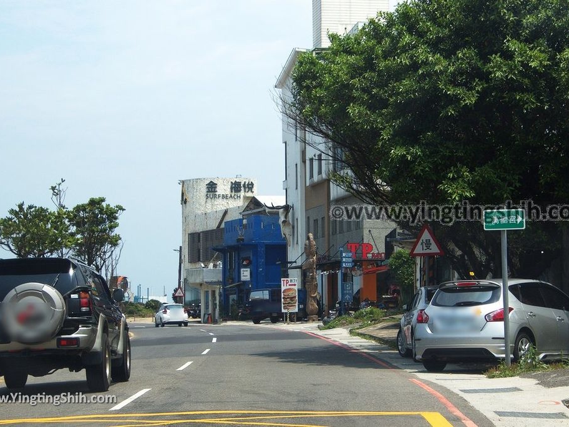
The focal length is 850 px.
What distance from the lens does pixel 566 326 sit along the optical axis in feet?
51.1

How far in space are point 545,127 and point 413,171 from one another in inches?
106

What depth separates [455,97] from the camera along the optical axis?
16691mm

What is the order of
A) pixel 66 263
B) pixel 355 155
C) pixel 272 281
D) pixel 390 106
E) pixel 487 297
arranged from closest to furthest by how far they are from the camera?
pixel 66 263 < pixel 487 297 < pixel 390 106 < pixel 355 155 < pixel 272 281

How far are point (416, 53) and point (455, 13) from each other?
1.26 meters

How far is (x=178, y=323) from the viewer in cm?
5112

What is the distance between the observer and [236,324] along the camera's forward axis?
2060 inches

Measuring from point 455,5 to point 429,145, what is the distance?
3186mm

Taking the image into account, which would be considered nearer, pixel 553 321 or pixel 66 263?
pixel 66 263

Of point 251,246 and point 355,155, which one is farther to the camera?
point 251,246

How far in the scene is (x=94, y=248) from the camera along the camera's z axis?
140 ft

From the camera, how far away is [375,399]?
11279 millimetres

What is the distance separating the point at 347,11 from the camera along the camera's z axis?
55.8 metres

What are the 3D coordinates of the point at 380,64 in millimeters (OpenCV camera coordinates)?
(2048, -3162, 18116)

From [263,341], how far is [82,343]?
53.3 feet

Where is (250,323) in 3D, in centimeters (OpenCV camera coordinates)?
(-232, 746, 5801)

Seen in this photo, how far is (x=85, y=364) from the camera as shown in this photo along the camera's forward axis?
1196 centimetres

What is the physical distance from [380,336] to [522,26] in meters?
12.8

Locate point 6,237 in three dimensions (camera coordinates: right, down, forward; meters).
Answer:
(-12.20, 1.05, 37.25)

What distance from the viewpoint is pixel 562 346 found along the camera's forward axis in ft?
50.6

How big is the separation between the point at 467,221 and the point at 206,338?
46.9 feet

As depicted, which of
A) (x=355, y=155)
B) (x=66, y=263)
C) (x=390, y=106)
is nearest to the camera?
(x=66, y=263)
